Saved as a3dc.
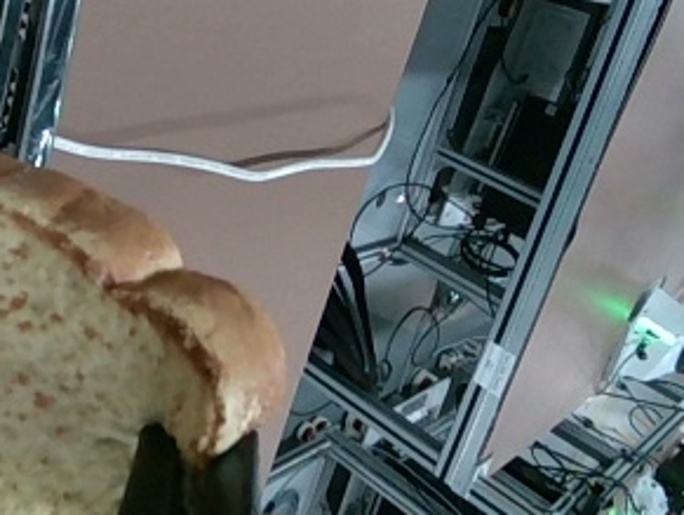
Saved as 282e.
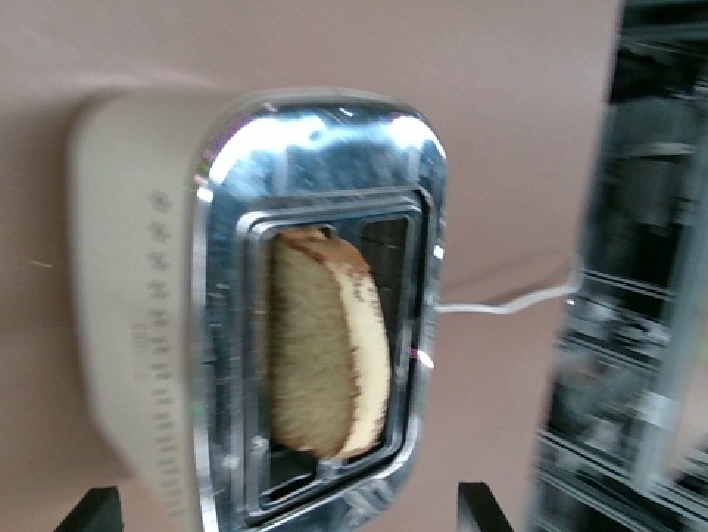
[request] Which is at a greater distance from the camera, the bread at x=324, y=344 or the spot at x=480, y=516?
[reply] bread at x=324, y=344
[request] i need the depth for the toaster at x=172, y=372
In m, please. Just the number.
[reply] 0.247
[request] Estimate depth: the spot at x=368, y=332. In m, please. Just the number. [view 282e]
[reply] 0.236
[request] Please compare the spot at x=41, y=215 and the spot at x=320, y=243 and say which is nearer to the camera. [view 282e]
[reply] spot at x=320, y=243
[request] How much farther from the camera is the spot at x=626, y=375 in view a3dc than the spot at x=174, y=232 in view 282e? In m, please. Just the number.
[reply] 1.867
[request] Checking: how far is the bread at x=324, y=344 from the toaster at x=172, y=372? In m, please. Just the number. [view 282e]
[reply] 0.069
